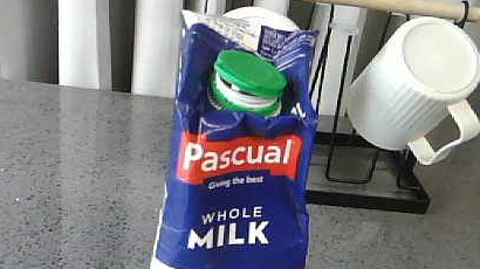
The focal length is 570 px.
Input: Which way does the green cap at (x=244, y=69) slide in the picture if it's pulled away from the cup, right or left?
Output: left
Input: Which direction should the cup be nudged, left or right, to bring it sideways toward the green cap at (x=244, y=69) in the picture?
Output: left
